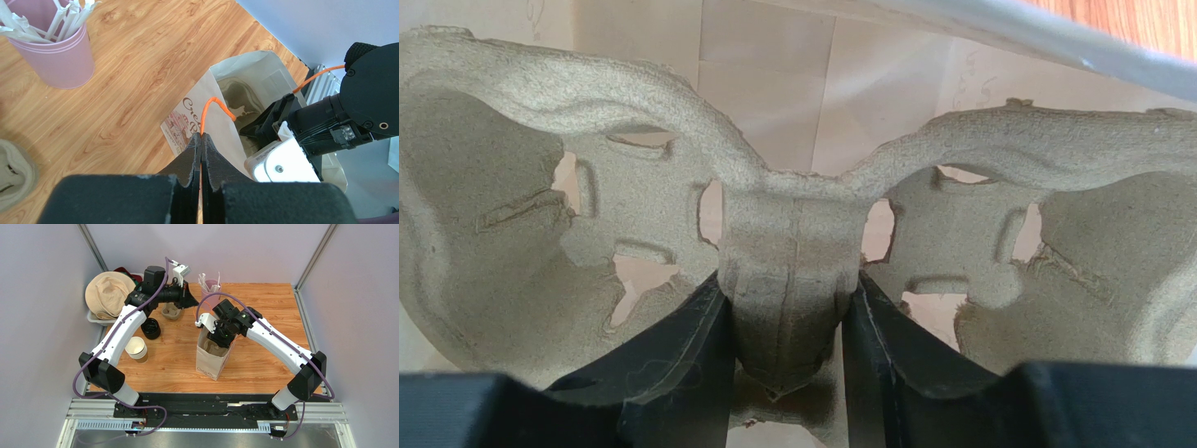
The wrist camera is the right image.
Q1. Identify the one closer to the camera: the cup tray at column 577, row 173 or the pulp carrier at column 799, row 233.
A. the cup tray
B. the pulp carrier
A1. B.

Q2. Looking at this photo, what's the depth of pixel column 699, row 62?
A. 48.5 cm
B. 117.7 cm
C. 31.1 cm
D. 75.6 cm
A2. C.

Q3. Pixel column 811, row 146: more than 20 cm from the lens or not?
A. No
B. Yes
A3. B.

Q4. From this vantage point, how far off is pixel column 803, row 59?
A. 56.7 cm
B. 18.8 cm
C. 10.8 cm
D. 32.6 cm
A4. D.

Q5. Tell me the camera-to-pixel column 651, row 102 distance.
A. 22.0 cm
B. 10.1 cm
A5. B.

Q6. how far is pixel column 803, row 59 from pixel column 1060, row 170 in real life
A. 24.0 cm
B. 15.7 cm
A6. A.

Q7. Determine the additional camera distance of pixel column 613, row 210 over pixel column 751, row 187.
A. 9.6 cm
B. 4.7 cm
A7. B.

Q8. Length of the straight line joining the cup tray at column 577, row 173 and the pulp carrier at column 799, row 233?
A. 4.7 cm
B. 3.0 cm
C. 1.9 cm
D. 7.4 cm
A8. D.

